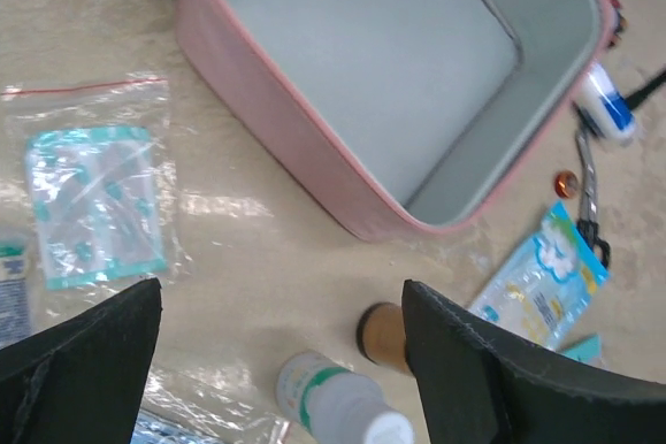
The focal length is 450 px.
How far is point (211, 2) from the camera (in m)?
0.22
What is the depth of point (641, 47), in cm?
48.5
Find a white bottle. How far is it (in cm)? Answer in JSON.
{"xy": [337, 403], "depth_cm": 23.5}
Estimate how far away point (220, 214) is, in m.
0.29
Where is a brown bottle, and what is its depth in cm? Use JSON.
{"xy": [381, 331], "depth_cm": 29.6}
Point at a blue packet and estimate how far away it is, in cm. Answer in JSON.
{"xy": [542, 290], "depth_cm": 37.8}
